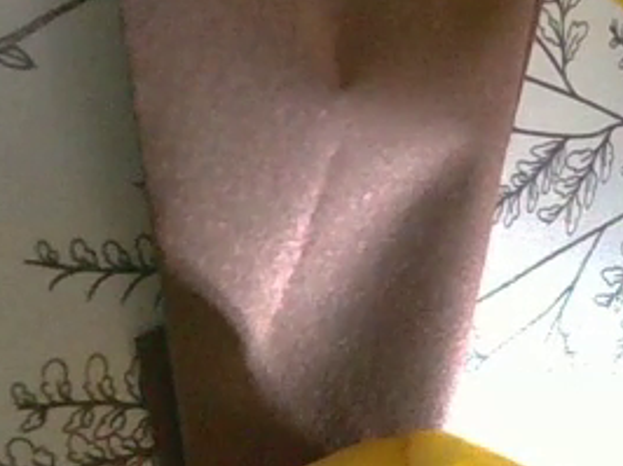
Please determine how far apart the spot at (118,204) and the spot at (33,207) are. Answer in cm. 0.7 cm.
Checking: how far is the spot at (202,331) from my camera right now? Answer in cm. 8.4 cm.
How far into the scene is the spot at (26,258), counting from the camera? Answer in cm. 7.5 cm.
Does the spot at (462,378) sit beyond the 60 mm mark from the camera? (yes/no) Yes.
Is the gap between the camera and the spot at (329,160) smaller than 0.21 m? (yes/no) Yes.
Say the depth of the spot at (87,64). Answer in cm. 7.3 cm.
